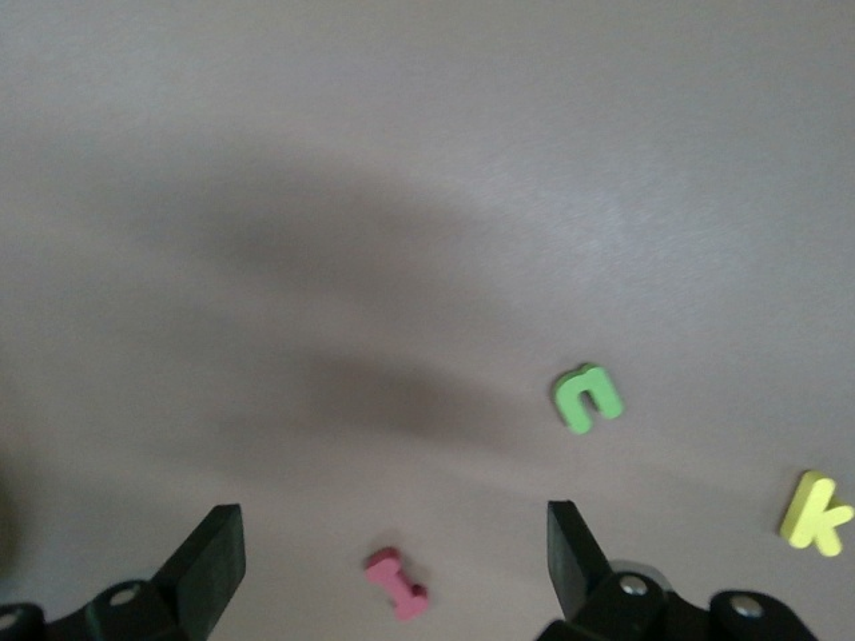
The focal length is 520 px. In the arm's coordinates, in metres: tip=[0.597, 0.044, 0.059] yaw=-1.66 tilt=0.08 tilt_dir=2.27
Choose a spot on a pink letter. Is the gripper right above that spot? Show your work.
Pink letter: at (397, 585)
Spot straight below the gripper: (412, 432)
Gap right in the picture ≈ -0.008 m
Gap up in the picture ≈ -0.071 m
Picture right, in the arm's axes = (cos(yaw), sin(yaw)) = (cos(-1.66), sin(-1.66)) = (-0.089, -0.996)
Picture up, in the arm's axes = (-sin(yaw), cos(yaw)) = (0.996, -0.089)
Move = gap right × picture right + gap up × picture up = -0.008 × (-0.089, -0.996) + (-0.071) × (0.996, -0.089) = (-0.070, 0.014) m
New position = tip + move = (0.597, 0.044) + (-0.070, 0.014) = (0.527, 0.058) m
Distance to move = √((-0.070)² + 0.014²) = 0.071 m
Lined up (within 0.02 m)? 0.071 ≥ 0.02, so no
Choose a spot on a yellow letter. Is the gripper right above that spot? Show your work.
Yellow letter: at (814, 513)
Spot straight below the gripper: (412, 432)
Gap right in the picture ≈ 0.172 m
Gap up in the picture ≈ -0.033 m
Picture right, in the arm's axes = (cos(yaw), sin(yaw)) = (cos(-1.66), sin(-1.66)) = (-0.089, -0.996)
Picture up, in the arm's axes = (-sin(yaw), cos(yaw)) = (0.996, -0.089)
Move = gap right × picture right + gap up × picture up = 0.172 × (-0.089, -0.996) + (-0.033) × (0.996, -0.089) = (-0.048, -0.168) m
New position = tip + move = (0.597, 0.044) + (-0.048, -0.168) = (0.549, -0.124) m
Distance to move = √((-0.048)² + (-0.168)²) = 0.175 m
Lined up (within 0.02 m)? 0.175 ≥ 0.02, so no
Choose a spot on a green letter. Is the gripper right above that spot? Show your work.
Green letter: at (572, 397)
Spot straight below the gripper: (412, 432)
Gap right in the picture ≈ 0.068 m
Gap up in the picture ≈ 0.018 m
Picture right, in the arm's axes = (cos(yaw), sin(yaw)) = (cos(-1.66), sin(-1.66)) = (-0.089, -0.996)
Picture up, in the arm's axes = (-sin(yaw), cos(yaw)) = (0.996, -0.089)
Move = gap right × picture right + gap up × picture up = 0.068 × (-0.089, -0.996) + 0.018 × (0.996, -0.089) = (0.012, -0.069) m
New position = tip + move = (0.597, 0.044) + (0.012, -0.069) = (0.609, -0.025) m
Distance to move = √(0.012² + (-0.069)²) = 0.070 m
Lined up (within 0.02 m)? 0.070 ≥ 0.02, so no
